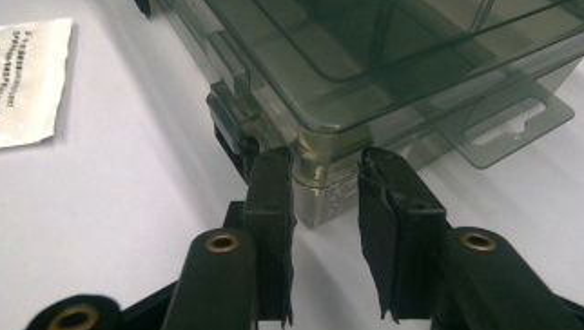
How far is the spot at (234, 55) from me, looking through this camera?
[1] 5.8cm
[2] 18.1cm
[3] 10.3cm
[3] 10.3cm
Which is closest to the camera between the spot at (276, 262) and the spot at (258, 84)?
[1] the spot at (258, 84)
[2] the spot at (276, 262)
[2] the spot at (276, 262)
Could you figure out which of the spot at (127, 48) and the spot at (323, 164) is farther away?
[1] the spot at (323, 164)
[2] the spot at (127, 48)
[2] the spot at (127, 48)
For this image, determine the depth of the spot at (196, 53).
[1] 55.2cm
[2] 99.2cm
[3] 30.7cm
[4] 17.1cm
[4] 17.1cm
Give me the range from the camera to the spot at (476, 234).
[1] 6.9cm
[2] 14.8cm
[1] 6.9cm
